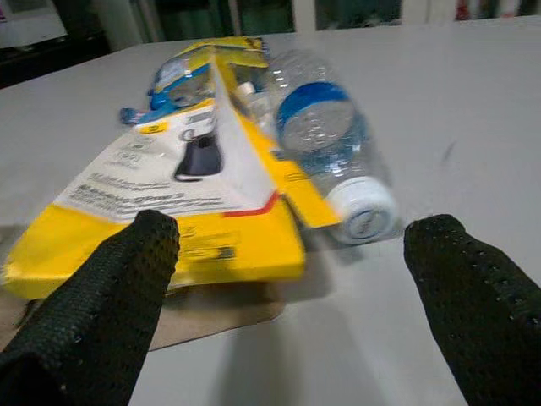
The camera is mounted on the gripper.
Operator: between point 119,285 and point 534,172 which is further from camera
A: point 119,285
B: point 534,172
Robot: B: point 534,172
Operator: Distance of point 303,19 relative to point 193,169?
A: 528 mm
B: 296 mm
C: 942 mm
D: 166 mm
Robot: C: 942 mm
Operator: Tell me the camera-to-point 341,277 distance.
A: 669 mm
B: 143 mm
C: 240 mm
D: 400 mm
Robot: B: 143 mm
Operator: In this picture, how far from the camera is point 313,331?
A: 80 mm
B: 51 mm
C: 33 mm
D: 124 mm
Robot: D: 124 mm
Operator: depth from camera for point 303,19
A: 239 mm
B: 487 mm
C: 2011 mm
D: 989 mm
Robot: D: 989 mm
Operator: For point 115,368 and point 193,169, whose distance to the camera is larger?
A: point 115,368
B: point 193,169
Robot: B: point 193,169
